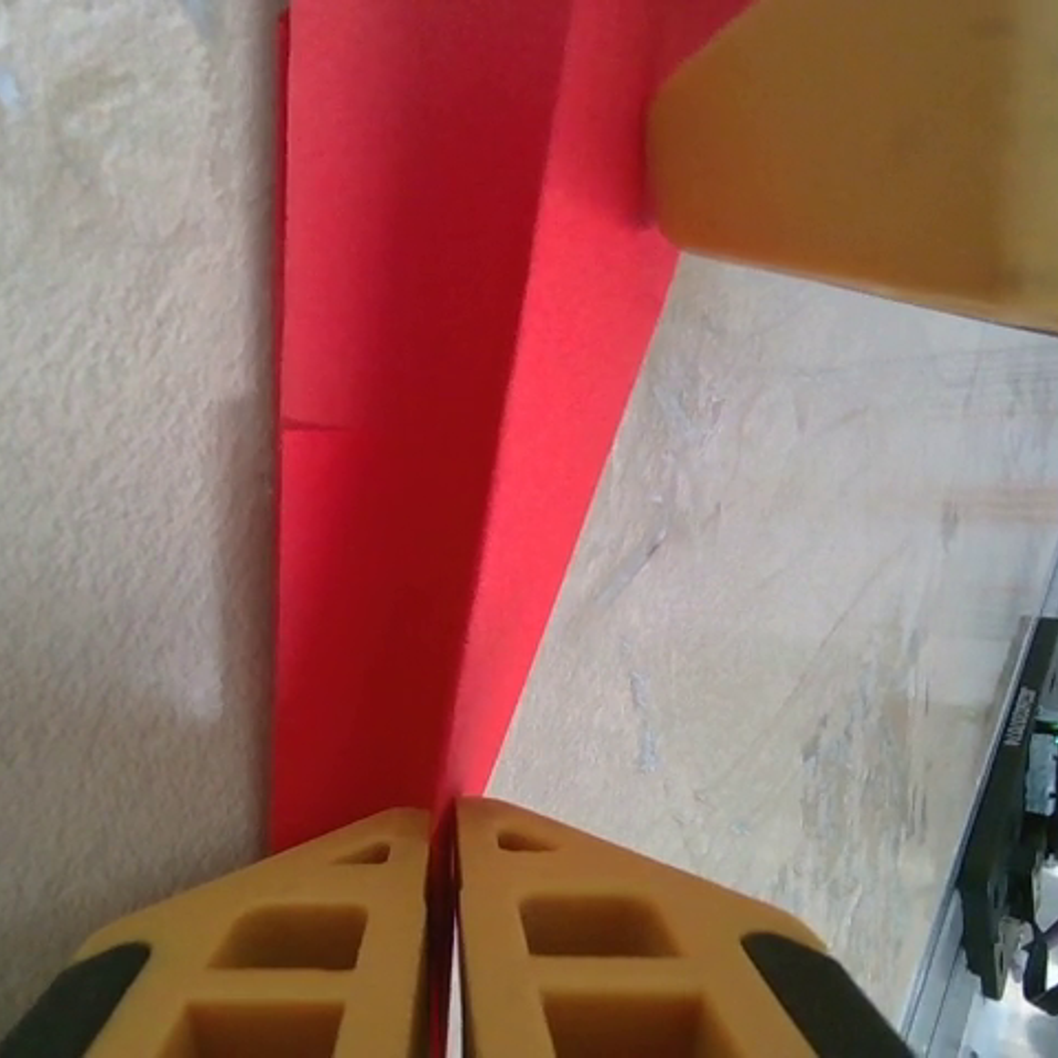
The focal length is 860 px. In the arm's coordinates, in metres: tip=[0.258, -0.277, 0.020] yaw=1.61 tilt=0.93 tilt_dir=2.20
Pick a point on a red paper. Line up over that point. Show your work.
Red paper: pixel (474, 263)
Spot straight below the gripper: (388, 821)
Gap right in the picture ≈ -0.001 m
Gap up in the picture ≈ 0.061 m
Picture right, in the arm's axes = (cos(yaw), sin(yaw)) = (cos(1.61), sin(1.61)) = (-0.039, 0.999)
Picture up, in the arm's axes = (-sin(yaw), cos(yaw)) = (-0.999, -0.039)
Move = gap right × picture right + gap up × picture up = -0.001 × (-0.039, 0.999) + 0.061 × (-0.999, -0.039) = (-0.061, -0.003) m
Goal = tip + move = (0.258, -0.277) + (-0.061, -0.003) = (0.197, -0.280) m
Distance to move = √((-0.061)² + (-0.003)²) = 0.061 m
Already lined up (within 0.02 m)? 0.061 ≥ 0.02, so no
